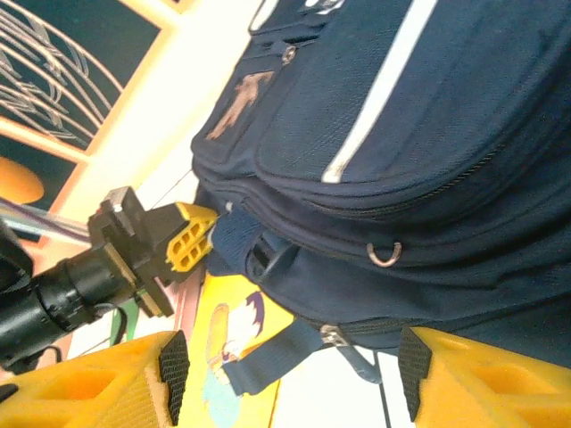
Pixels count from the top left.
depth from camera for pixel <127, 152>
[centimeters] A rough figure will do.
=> 66
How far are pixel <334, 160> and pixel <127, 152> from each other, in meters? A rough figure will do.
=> 0.62
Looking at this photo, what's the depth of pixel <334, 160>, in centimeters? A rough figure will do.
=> 14
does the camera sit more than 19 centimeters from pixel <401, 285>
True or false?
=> False
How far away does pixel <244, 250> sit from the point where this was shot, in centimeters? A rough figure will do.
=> 24
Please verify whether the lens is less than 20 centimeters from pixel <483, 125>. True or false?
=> True
